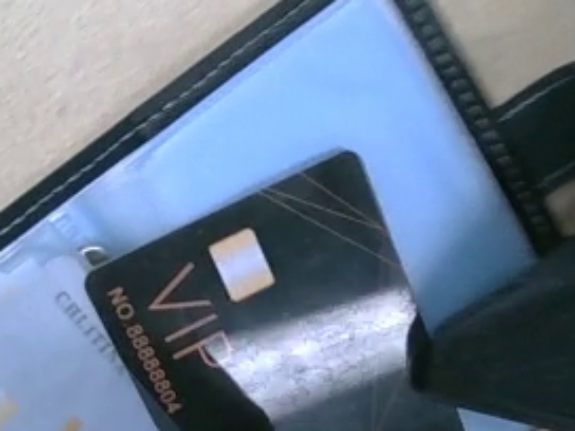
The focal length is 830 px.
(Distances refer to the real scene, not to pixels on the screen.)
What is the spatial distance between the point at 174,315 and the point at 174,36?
0.162ft

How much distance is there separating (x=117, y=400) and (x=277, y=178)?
48 mm

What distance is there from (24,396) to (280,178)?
0.06m

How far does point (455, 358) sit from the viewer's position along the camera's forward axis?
0.15 meters

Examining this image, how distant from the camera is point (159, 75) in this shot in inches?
5.94

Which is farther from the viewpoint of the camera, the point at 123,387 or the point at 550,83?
the point at 550,83

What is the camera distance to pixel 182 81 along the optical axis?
15.0cm

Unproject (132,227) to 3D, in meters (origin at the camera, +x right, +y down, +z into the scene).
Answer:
(-0.027, 0.002, 0.143)

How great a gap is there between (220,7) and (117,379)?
69 mm

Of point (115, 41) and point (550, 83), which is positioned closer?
point (115, 41)

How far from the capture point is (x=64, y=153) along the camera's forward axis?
5.78 inches

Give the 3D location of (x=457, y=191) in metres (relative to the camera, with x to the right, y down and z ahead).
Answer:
(0.033, -0.004, 0.159)

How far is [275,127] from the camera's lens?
0.15m

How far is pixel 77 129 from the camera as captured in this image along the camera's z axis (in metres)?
0.15

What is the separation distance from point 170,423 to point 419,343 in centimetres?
4.8

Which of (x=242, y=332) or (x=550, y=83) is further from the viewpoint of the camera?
(x=550, y=83)

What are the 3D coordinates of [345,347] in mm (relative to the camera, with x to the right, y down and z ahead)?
(11, 24, 150)

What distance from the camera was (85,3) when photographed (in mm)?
147

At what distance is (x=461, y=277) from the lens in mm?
161

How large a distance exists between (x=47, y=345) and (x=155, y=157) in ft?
0.12

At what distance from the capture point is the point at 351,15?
151 mm
